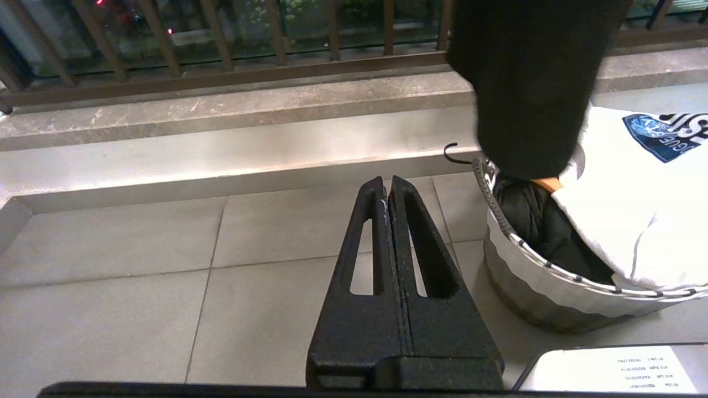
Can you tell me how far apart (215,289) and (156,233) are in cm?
26.8

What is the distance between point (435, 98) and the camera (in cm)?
84.1

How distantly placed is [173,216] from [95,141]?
256mm

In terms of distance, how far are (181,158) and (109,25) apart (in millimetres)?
322

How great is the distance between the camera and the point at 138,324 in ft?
2.560

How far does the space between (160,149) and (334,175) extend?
44.5 centimetres

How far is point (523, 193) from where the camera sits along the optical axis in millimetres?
581

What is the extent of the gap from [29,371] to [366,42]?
1.014m

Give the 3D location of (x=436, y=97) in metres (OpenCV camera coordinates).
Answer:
(0.180, -0.239, 0.839)

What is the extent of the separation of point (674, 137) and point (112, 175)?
3.985 ft

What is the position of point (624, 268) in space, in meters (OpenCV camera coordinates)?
(0.353, 0.091, 0.478)

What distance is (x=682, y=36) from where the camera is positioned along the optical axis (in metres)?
0.869

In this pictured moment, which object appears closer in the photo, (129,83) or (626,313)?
(626,313)

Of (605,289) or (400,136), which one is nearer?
(605,289)

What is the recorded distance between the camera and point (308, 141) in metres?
0.924

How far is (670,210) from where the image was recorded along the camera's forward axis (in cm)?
49.3

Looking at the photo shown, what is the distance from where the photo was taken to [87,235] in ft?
3.139

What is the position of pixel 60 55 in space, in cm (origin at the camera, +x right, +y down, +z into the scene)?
(-68.5, -33.4, 82.0)

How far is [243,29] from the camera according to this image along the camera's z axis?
2.688 feet

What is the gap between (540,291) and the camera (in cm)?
55.2

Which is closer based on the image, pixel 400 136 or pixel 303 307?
pixel 303 307
